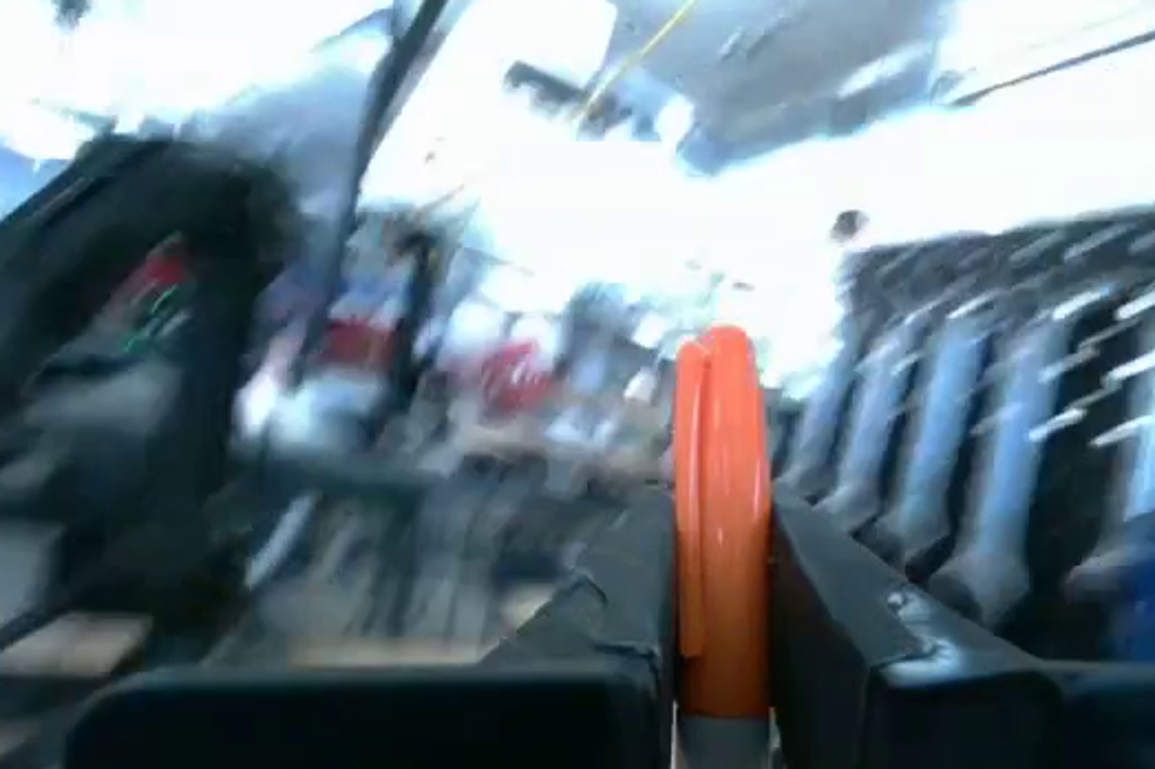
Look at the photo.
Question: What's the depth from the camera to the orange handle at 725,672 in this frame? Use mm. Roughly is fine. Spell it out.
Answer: Eighty-four millimetres

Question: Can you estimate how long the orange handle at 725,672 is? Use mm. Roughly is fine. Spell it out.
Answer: Fifty millimetres

